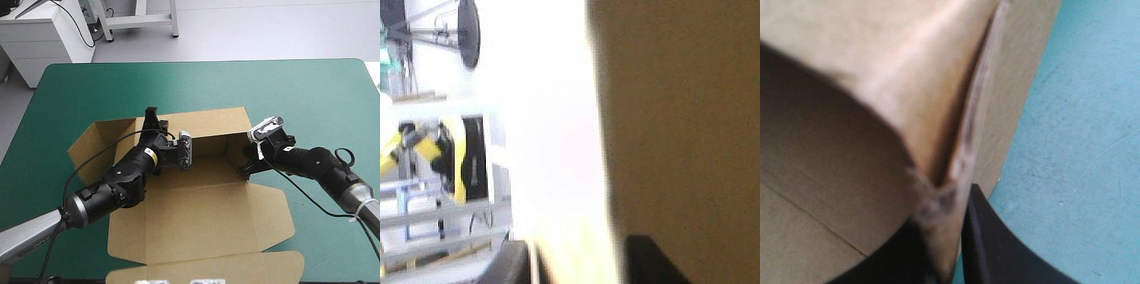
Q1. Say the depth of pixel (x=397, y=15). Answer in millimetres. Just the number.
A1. 4648

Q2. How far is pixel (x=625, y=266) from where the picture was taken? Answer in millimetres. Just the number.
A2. 109

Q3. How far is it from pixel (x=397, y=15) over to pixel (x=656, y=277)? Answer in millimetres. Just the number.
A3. 4953

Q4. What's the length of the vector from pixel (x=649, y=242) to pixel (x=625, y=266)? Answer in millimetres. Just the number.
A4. 8

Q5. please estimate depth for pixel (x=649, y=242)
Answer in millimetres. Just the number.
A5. 112

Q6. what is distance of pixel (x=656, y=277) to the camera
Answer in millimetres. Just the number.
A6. 95

